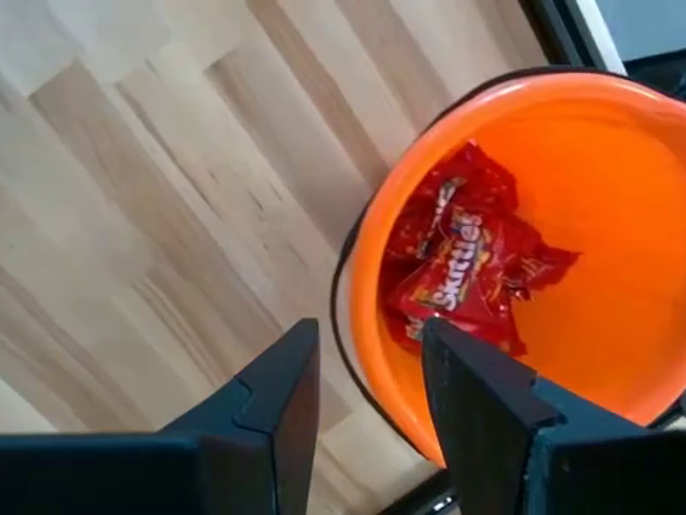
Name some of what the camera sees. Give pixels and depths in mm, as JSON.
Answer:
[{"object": "orange bucket", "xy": [639, 215], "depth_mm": 230}, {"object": "red packets", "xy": [468, 272], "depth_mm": 250}]

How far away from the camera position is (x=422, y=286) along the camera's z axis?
255mm

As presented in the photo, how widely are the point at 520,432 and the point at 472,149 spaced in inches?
9.25

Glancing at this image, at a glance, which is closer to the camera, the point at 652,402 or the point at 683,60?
the point at 652,402

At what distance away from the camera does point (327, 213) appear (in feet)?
0.996

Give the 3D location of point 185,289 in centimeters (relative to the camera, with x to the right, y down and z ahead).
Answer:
(-10.3, 2.1, 30.0)

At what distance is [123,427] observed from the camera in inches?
12.40

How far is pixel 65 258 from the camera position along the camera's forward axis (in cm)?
28.2

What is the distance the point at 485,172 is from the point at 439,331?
19.7 centimetres

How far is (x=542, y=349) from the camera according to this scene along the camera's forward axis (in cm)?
26.5

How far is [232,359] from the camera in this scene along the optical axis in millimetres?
316

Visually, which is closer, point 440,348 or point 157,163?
point 440,348

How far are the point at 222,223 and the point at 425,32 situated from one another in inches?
6.85

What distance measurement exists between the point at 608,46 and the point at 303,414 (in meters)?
0.326

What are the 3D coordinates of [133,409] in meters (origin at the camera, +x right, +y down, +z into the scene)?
(-0.144, 0.105, 0.313)

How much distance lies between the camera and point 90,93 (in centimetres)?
26.3

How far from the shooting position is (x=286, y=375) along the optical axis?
0.075m

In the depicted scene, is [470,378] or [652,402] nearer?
[470,378]
